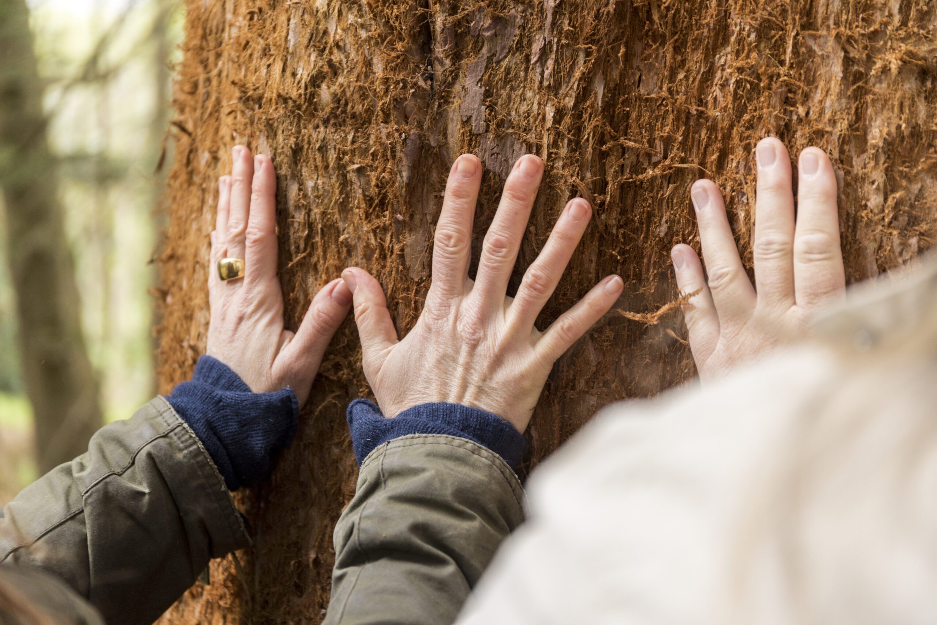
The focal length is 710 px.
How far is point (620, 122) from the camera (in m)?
0.446
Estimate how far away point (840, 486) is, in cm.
19.4
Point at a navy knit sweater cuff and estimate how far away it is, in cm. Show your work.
Pixel: (432, 424)
Edges: (348, 420), (522, 435)
Size in the image = sqrt((522 - 348)^2 + (435 - 420)^2) = 175 px
True size ≈ 10.5 cm
Depth = focal length * true size / size in the image = 710 * 10.5 / 175 = 42.6 cm
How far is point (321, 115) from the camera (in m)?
0.473
